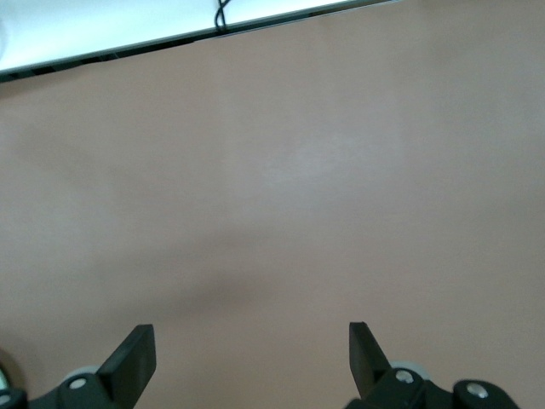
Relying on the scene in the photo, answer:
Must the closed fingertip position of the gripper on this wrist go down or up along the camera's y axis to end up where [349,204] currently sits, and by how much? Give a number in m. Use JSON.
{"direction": "up", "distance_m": 0.061}

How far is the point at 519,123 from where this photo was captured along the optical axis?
1.997ft

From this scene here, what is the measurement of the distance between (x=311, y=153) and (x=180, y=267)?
1.046ft

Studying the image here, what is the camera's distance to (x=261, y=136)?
0.60 meters

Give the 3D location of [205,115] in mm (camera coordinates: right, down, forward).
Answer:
(-126, -165, 600)

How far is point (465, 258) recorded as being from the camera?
0.61 meters

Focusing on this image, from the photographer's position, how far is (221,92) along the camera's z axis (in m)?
0.60

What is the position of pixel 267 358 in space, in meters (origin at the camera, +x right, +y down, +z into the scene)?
(-0.013, 0.285, 0.614)

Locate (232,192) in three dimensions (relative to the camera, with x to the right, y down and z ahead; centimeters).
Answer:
(-7.8, -2.4, 60.5)

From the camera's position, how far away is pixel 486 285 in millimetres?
617

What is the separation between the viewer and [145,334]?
0.14 meters

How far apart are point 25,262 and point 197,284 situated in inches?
12.59

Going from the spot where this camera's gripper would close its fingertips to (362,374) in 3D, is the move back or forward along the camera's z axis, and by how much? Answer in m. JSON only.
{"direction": "back", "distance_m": 0.038}

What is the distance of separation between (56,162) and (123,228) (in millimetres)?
172

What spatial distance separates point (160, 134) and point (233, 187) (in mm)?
166

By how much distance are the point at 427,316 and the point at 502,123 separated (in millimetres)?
386

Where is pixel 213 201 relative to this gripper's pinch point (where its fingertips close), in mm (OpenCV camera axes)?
(-101, -68, 441)

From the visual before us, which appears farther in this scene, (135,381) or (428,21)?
(428,21)

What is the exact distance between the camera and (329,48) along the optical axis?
0.60 m

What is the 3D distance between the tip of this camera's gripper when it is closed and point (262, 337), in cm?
48.6

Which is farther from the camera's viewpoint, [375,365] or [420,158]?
[420,158]

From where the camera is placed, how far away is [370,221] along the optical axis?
610mm

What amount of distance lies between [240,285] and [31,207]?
41.0cm

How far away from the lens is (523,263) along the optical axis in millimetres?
617
